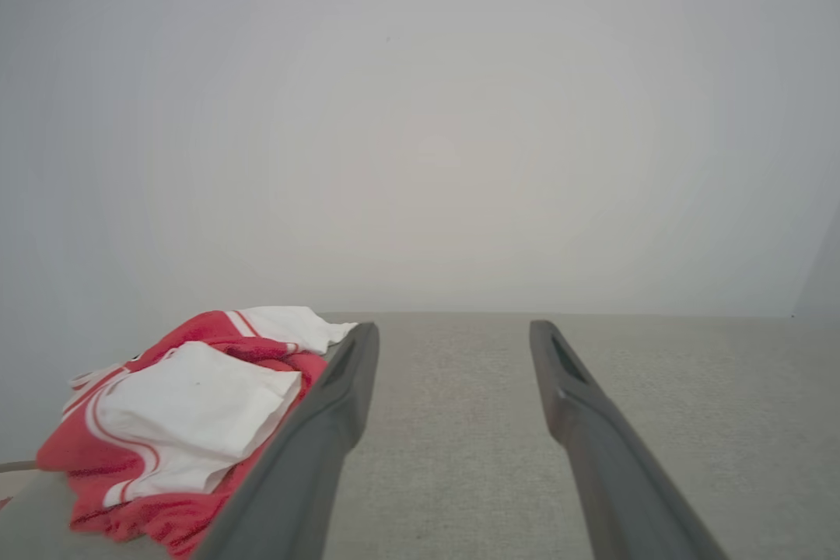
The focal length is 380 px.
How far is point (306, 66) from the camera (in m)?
0.527
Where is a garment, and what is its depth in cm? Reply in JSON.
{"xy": [176, 413], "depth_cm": 23.5}
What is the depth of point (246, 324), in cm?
38.1
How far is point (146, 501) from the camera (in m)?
0.216
